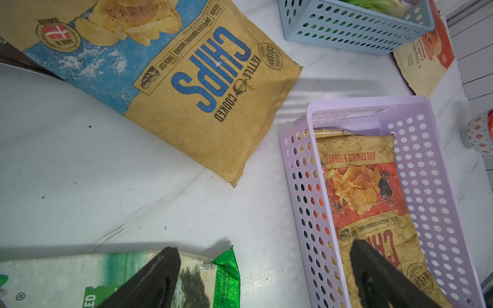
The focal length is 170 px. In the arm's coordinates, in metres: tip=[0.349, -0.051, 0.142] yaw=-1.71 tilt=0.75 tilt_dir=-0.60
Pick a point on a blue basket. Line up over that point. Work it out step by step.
Blue basket: at (334, 23)
Going straight down, the gripper lands at: (214, 219)
Error right in the picture: about 0.158 m
Error up in the picture: about 0.263 m
Picture right, in the arm's axes = (cos(yaw), sin(yaw)) = (cos(-1.71), sin(-1.71)) = (-0.139, -0.990)
Picture up, in the arm's axes = (-sin(yaw), cos(yaw)) = (0.990, -0.139)
Move = error right * picture right + error up * picture up = 0.158 * (-0.139, -0.990) + 0.263 * (0.990, -0.139) = (0.238, -0.193) m
New position = tip + move = (0.349, -0.051) + (0.238, -0.193) = (0.587, -0.244) m
Length of the move = sqrt(0.238^2 + (-0.193)^2) = 0.306 m
Already lined up (within 0.02 m)? 0.306 >= 0.02, so no
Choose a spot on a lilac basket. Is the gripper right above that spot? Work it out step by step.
Lilac basket: at (403, 117)
Going straight down, the gripper lands at: (214, 219)
Error right in the picture: about 0.311 m
Error up in the picture: about 0.150 m
Picture right, in the arm's axes = (cos(yaw), sin(yaw)) = (cos(-1.71), sin(-1.71)) = (-0.139, -0.990)
Picture up, in the arm's axes = (-sin(yaw), cos(yaw)) = (0.990, -0.139)
Move = error right * picture right + error up * picture up = 0.311 * (-0.139, -0.990) + 0.150 * (0.990, -0.139) = (0.105, -0.329) m
New position = tip + move = (0.349, -0.051) + (0.105, -0.329) = (0.454, -0.380) m
Length of the move = sqrt(0.105^2 + (-0.329)^2) = 0.345 m
Lined up (within 0.02 m)? 0.345 >= 0.02, so no
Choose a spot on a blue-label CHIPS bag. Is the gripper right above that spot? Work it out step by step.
Blue-label CHIPS bag: at (178, 62)
Going straight down, the gripper lands at: (214, 219)
Error right in the picture: about -0.053 m
Error up in the picture: about 0.166 m
Picture right, in the arm's axes = (cos(yaw), sin(yaw)) = (cos(-1.71), sin(-1.71)) = (-0.139, -0.990)
Picture up, in the arm's axes = (-sin(yaw), cos(yaw)) = (0.990, -0.139)
Move = error right * picture right + error up * picture up = -0.053 * (-0.139, -0.990) + 0.166 * (0.990, -0.139) = (0.172, 0.029) m
New position = tip + move = (0.349, -0.051) + (0.172, 0.029) = (0.521, -0.022) m
Length of the move = sqrt(0.172^2 + 0.029^2) = 0.174 m
Lined up (within 0.02 m)? 0.174 >= 0.02, so no
